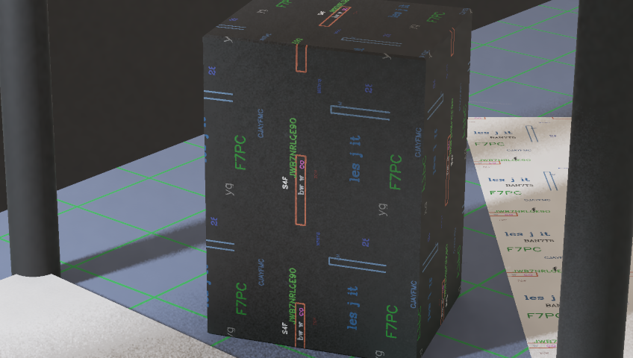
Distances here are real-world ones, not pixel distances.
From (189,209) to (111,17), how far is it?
3.186 metres

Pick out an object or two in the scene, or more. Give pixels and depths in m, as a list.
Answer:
- box (336,173): 0.651 m

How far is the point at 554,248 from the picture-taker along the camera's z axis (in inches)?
30.43

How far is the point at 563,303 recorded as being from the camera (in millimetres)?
530

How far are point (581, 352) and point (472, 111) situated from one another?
16.58 inches

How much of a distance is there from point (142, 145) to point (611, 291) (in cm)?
269.8

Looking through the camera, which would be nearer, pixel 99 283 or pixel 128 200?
pixel 99 283

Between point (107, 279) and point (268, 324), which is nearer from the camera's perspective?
point (268, 324)

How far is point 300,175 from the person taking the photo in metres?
0.656

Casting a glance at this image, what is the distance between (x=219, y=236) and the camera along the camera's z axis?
0.676m

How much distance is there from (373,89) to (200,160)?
0.818 feet

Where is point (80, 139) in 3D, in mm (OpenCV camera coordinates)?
(-427, -71, 3215)

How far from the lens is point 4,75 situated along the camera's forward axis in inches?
27.37

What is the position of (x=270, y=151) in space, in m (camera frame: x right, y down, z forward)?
(-0.017, -0.010, 0.656)

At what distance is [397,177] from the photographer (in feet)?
2.112

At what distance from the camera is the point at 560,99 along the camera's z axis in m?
0.961

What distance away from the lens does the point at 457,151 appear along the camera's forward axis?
0.690 m

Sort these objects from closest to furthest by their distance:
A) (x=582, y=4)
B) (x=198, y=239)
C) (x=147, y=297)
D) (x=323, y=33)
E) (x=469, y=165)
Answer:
(x=582, y=4) < (x=323, y=33) < (x=147, y=297) < (x=198, y=239) < (x=469, y=165)
